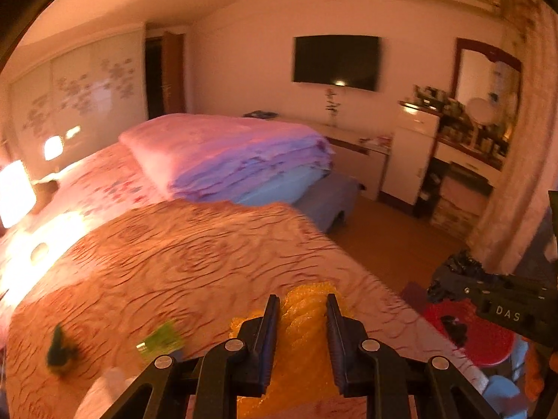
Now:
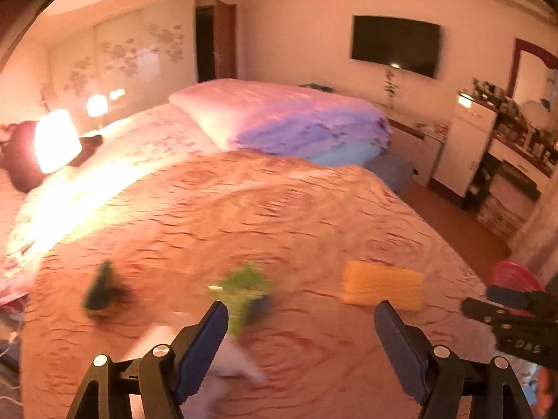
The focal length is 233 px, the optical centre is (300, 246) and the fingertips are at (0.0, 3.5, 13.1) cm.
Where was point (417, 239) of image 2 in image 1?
[333, 275]
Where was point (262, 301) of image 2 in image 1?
[177, 354]
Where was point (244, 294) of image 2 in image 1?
[161, 349]
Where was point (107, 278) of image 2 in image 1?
[61, 340]
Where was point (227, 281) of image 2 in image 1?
[150, 338]
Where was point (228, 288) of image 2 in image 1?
[149, 345]
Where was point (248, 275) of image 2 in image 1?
[166, 331]
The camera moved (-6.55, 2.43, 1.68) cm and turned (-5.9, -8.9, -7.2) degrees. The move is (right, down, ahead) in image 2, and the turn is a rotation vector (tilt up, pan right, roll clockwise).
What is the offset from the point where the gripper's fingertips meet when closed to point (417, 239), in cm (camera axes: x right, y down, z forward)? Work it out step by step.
In image 1: (333, 275)
Lens distortion: too large to triangulate
Estimated depth ≈ 27.5 cm
Right of the camera ≈ 15.2 cm
Down from the camera ≈ -1.0 cm
Offset = (right, down, depth) - fingertips = (15.2, -1.0, 27.5) - (0.0, 3.5, 13.1) = (15.2, -4.5, 14.4) cm
Between the fingers? no
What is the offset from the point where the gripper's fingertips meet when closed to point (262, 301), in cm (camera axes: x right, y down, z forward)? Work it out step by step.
In image 1: (177, 354)
Lens distortion: too large to triangulate
Estimated depth ≈ 18.0 cm
Right of the camera ≈ -3.0 cm
Down from the camera ≈ 4.4 cm
Offset = (right, down, depth) - fingertips = (-3.0, 4.4, 18.0) - (0.0, 3.5, 13.1) = (-3.0, 0.9, 4.9) cm
Between the fingers? no
